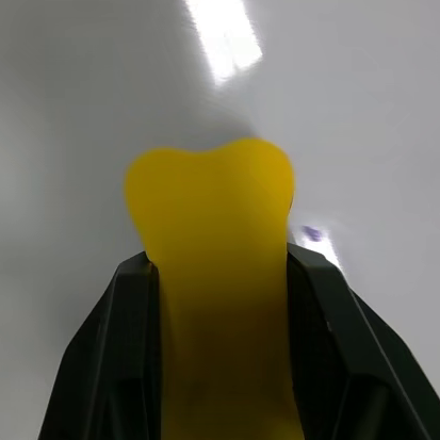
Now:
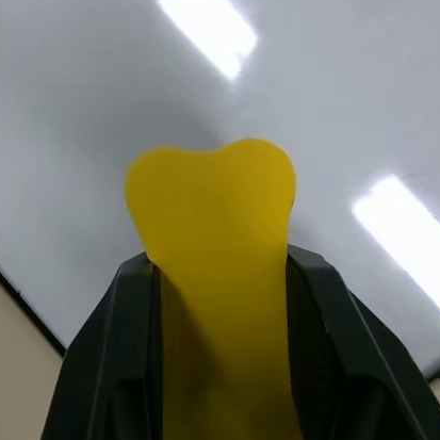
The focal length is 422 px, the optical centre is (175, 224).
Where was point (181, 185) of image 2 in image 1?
moved
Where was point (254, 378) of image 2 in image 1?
moved
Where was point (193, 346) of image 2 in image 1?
moved
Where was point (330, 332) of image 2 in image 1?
on the gripper
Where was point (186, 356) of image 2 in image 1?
moved
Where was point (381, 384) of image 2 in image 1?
on the gripper
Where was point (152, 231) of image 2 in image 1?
moved
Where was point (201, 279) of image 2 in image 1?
moved
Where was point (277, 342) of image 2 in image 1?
moved
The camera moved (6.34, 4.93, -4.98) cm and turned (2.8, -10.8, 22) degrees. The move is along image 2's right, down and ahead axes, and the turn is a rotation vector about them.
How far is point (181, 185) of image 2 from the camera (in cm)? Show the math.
In image 1: it moved, so can't triangulate
Estimated depth ≈ 8.9 cm
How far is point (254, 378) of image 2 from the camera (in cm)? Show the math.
In image 1: it moved, so can't triangulate
Estimated depth ≈ 8.3 cm
